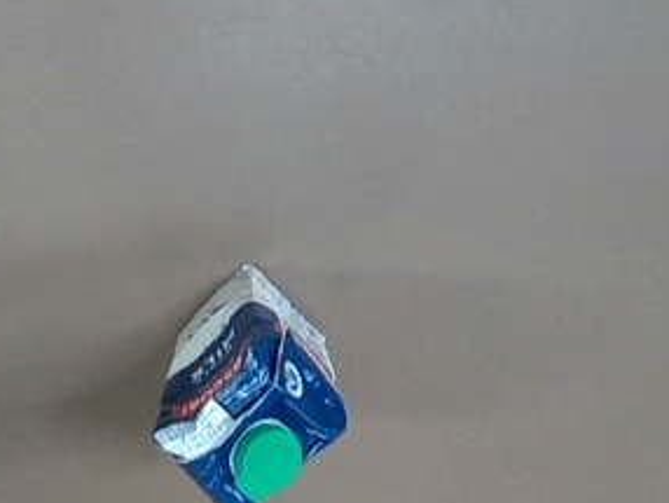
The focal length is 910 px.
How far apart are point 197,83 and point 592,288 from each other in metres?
0.305

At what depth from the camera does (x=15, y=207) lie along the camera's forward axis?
58.8cm

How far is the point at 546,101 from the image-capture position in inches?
24.45

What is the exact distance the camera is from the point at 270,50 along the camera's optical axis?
0.592 meters

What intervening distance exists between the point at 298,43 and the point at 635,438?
0.364m

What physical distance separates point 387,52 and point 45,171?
241 mm

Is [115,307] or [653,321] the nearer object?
[115,307]

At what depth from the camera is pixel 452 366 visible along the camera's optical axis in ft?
2.110

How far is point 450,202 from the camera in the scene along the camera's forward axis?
2.048 ft

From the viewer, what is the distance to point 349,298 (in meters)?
0.626

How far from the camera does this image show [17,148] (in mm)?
582

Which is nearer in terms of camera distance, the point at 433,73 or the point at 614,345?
the point at 433,73

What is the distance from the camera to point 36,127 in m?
0.581

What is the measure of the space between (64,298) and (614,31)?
1.346 feet

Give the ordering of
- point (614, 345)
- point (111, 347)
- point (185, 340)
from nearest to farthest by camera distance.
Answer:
1. point (185, 340)
2. point (111, 347)
3. point (614, 345)

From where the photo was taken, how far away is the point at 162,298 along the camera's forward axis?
61.0 centimetres

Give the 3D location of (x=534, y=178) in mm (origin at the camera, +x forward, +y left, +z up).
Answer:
(629, -133, 50)

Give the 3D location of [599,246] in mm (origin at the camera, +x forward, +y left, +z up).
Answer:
(642, -180, 4)

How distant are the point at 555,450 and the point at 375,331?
0.155 meters

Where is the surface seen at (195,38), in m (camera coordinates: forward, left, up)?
(0.585, 0.092, 0.140)

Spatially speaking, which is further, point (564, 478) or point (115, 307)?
point (564, 478)

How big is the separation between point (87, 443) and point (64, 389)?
0.041 m

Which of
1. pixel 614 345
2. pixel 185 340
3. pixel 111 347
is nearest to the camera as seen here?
pixel 185 340
